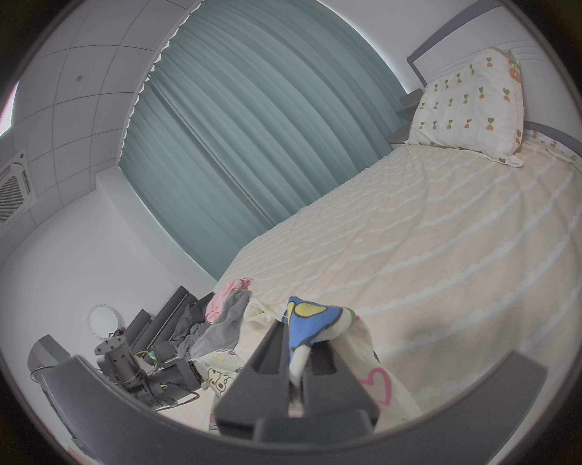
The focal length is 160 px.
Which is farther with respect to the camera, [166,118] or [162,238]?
[162,238]

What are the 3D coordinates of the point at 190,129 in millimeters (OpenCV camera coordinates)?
(-1035, -1057, 1260)

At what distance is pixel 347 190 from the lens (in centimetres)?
82.4

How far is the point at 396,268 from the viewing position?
0.275 meters

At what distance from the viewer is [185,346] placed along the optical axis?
1.700 ft

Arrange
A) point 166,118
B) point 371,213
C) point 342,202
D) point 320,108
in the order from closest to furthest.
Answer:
point 371,213 < point 342,202 < point 320,108 < point 166,118

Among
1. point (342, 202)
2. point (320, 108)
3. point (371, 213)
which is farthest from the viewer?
point (320, 108)

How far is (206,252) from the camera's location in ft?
7.204

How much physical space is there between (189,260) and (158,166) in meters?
1.514

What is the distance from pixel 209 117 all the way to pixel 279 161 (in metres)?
0.839

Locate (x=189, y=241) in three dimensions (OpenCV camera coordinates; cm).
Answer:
(-154.6, 14.1, 215.2)

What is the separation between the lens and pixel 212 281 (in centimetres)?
245.1

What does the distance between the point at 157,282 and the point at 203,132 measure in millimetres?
2296

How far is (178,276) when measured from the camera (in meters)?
2.036

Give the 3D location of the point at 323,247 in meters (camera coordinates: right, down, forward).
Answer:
(0.115, 0.053, 0.539)

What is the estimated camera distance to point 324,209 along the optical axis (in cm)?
85.1

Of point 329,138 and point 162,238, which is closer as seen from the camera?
point 329,138

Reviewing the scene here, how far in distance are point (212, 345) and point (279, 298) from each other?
263 mm

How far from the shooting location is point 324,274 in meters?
0.417

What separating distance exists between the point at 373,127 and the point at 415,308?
1.364m

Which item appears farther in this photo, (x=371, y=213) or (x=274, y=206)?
(x=274, y=206)

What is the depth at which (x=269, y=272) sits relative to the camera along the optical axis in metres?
0.689

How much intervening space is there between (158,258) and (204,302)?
6.245ft
